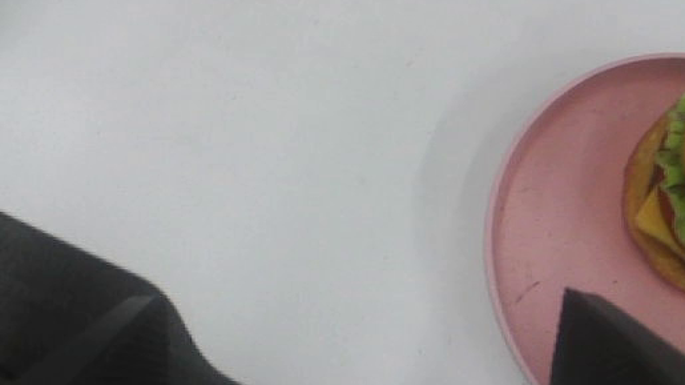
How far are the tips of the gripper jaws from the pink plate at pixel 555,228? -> 9.9 inches
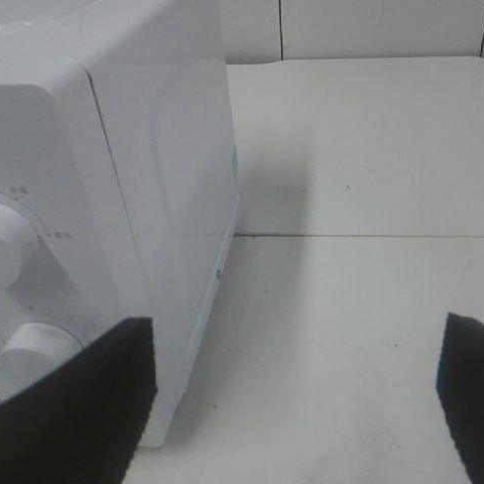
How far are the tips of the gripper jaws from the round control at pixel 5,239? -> 6.2 inches
